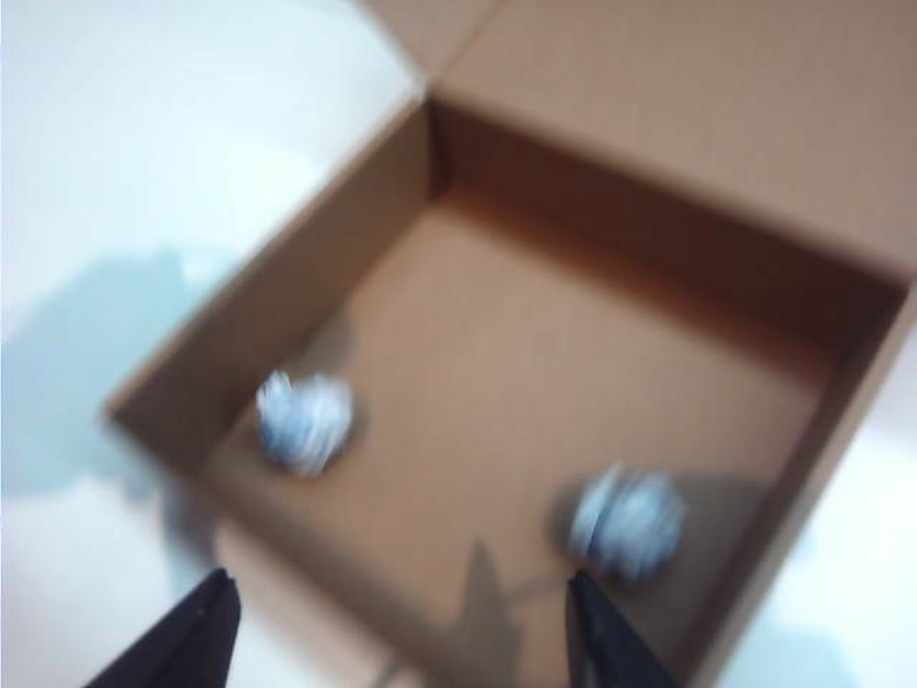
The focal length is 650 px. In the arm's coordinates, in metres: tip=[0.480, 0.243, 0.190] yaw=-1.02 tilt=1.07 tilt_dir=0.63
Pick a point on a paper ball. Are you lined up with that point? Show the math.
Paper ball: pixel (304, 416)
Spot straight below the gripper: (500, 663)
Error right in the picture ≈ -0.075 m
Error up in the picture ≈ 0.084 m
Picture right, in the arm's axes = (cos(yaw), sin(yaw)) = (cos(-1.02), sin(-1.02)) = (0.523, -0.852)
Picture up, in the arm's axes = (-sin(yaw), cos(yaw)) = (0.852, 0.523)
Move = error right × picture right + error up × picture up = -0.075 × (0.523, -0.852) + 0.084 × (0.852, 0.523) = (0.032, 0.108) m
Target = tip + move = (0.480, 0.243) + (0.032, 0.108) = (0.512, 0.351) m
Length of the move = √(0.032² + 0.108²) = 0.113 m
Lined up (within 0.02 m)? 0.113 ≥ 0.02, so no
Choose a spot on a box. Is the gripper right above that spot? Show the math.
Box: pixel (628, 244)
Spot straight below the gripper: (500, 663)
Error right in the picture ≈ 0.056 m
Error up in the picture ≈ 0.159 m
Picture right, in the arm's axes = (cos(yaw), sin(yaw)) = (cos(-1.02), sin(-1.02)) = (0.523, -0.852)
Picture up, in the arm's axes = (-sin(yaw), cos(yaw)) = (0.852, 0.523)
Move = error right × picture right + error up × picture up = 0.056 × (0.523, -0.852) + 0.159 × (0.852, 0.523) = (0.165, 0.035) m
Target = tip + move = (0.480, 0.243) + (0.165, 0.035) = (0.645, 0.278) m
Length of the move = √(0.165² + 0.035²) = 0.169 m
Lined up (within 0.02 m)? 0.169 ≥ 0.02, so no
